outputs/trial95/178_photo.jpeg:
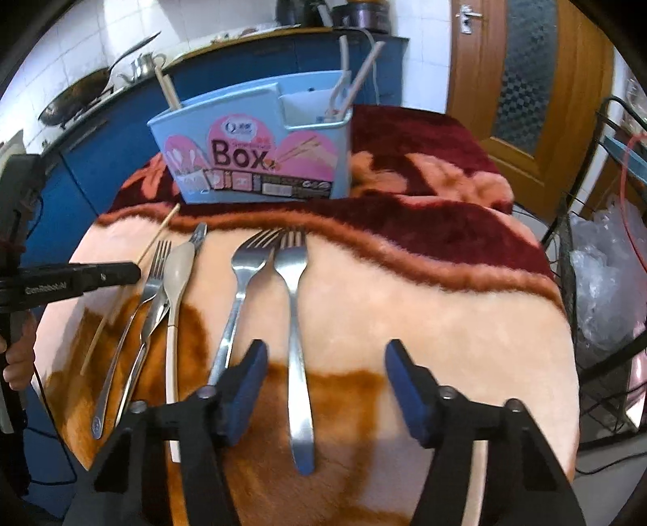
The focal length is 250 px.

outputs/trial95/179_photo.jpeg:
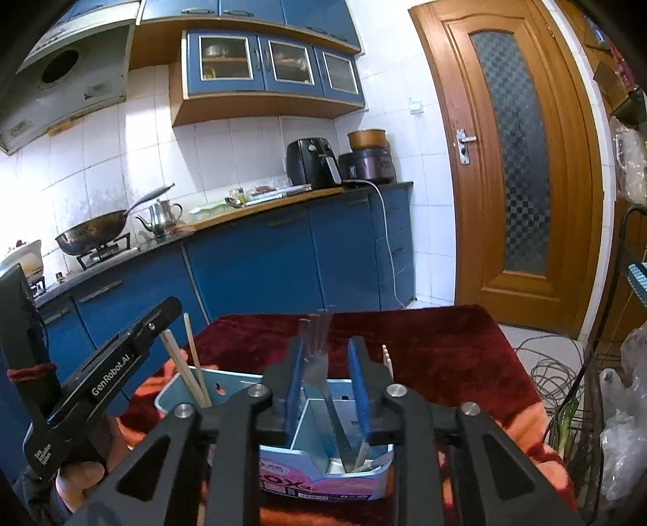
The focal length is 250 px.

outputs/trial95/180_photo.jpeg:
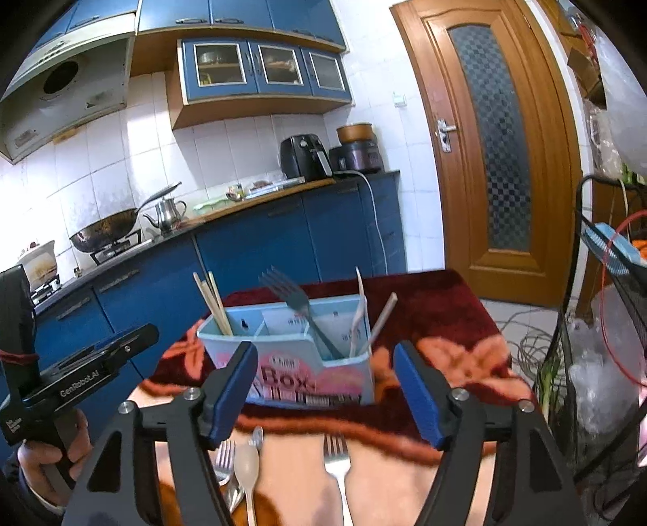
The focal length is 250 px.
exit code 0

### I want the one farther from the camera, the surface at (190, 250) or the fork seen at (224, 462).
The surface at (190, 250)

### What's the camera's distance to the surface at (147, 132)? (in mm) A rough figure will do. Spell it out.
Eight hundred forty-one millimetres

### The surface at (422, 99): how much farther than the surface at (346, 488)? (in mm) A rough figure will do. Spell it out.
Eight hundred seventy-one millimetres

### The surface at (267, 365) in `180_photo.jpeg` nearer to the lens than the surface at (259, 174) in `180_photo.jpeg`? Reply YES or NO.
YES

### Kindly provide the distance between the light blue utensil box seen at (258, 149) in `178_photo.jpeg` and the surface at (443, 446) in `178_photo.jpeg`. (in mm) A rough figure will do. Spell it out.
Two hundred thirteen millimetres

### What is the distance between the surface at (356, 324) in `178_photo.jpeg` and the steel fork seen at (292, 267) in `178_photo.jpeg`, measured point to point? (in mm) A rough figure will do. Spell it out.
Fifty-seven millimetres

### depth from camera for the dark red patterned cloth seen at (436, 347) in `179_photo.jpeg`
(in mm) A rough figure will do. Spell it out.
Three hundred twenty-three millimetres

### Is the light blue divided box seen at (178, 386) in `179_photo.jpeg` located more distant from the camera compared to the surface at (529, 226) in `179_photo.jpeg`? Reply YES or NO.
NO

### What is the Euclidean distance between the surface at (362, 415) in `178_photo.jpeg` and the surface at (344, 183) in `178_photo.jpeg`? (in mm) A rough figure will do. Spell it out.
One hundred eighty millimetres

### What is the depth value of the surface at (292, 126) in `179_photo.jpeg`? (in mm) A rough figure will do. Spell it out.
One thousand three hundred six millimetres

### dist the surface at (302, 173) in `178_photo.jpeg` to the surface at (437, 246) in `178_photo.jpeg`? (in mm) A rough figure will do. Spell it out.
One hundred twenty-two millimetres

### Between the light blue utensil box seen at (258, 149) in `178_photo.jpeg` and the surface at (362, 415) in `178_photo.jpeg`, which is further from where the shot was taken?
The light blue utensil box seen at (258, 149) in `178_photo.jpeg`

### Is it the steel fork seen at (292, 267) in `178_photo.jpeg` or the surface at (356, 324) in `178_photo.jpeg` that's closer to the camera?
The surface at (356, 324) in `178_photo.jpeg`

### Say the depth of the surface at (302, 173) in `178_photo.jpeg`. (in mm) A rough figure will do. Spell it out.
One hundred ninety-three millimetres

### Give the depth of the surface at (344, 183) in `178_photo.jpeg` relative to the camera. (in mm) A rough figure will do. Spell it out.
Two hundred six millimetres

